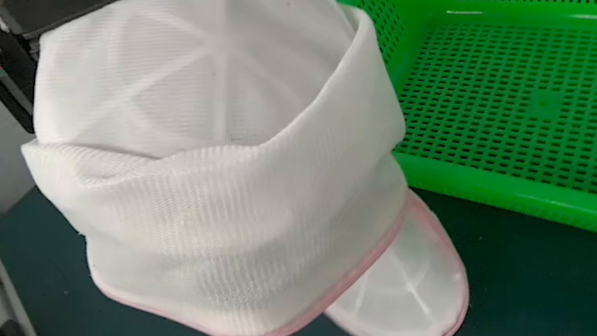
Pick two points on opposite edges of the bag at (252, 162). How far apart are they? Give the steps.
Real size ≈ 13.6 cm
Endpoints: (76, 229), (400, 108)
Size in pixels = √((400 − 76)² + (229 − 108)²) = 346 px
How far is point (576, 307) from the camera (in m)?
0.383
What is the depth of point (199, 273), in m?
0.204
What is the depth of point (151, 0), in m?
0.211
